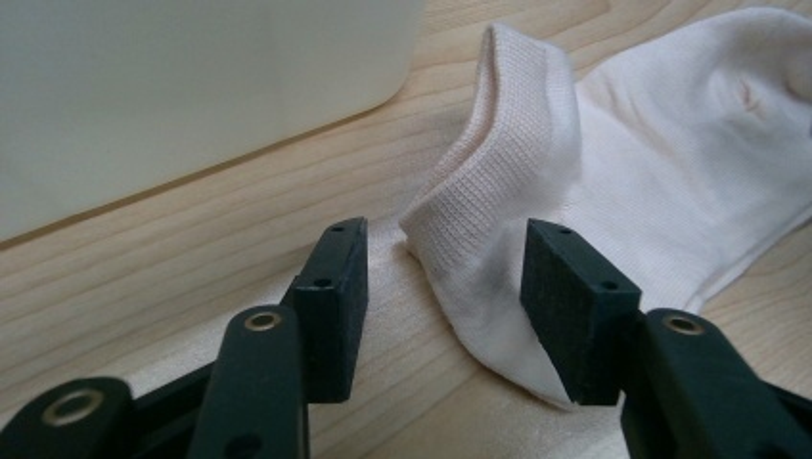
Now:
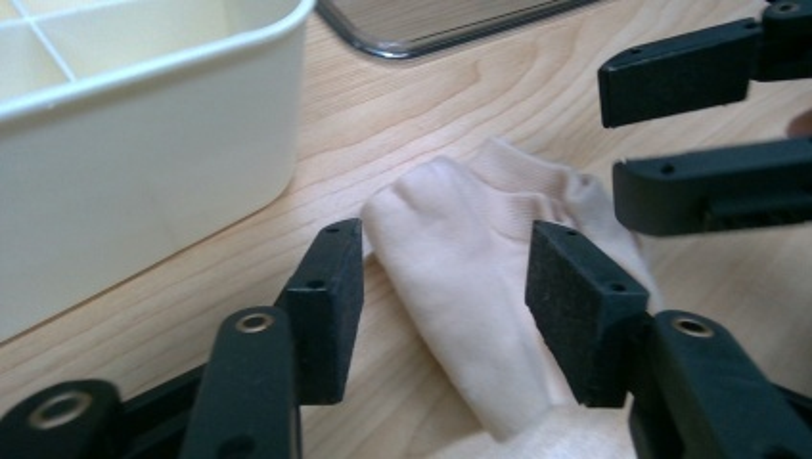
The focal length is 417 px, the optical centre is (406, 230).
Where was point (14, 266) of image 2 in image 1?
[127, 98]
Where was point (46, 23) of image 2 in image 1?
out of view
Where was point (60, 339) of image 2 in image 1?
[158, 214]
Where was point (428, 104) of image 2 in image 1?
[552, 28]
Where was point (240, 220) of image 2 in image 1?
[347, 121]
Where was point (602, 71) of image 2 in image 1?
moved
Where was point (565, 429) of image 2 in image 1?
hidden
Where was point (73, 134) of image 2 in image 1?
out of view
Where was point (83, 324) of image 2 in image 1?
[181, 202]
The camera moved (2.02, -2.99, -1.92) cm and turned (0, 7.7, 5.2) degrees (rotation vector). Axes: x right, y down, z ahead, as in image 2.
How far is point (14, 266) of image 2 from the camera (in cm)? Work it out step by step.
Same point in image 1: (127, 98)
Lens distortion: small
With the camera's turn undone = (127, 98) rotated by (0, -7.7, -5.2) degrees = (25, 115)
Parallax in y = 115 - 266 = -151 px
Pixels from centre = 115 - 230 = -115 px
Depth = (focal length × move down - pixels from centre × move ahead) / parallax = (417 × (-2.99) - (-115) × (-1.92)) / (-151) = (-1246.83 - 220.8) / (-151) = -1467.63 / (-151) = 9.7 cm
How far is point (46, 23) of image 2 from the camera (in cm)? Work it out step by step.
Same point in image 1: out of view, so can't triangulate
Depth by eye ≈ 11.8 cm
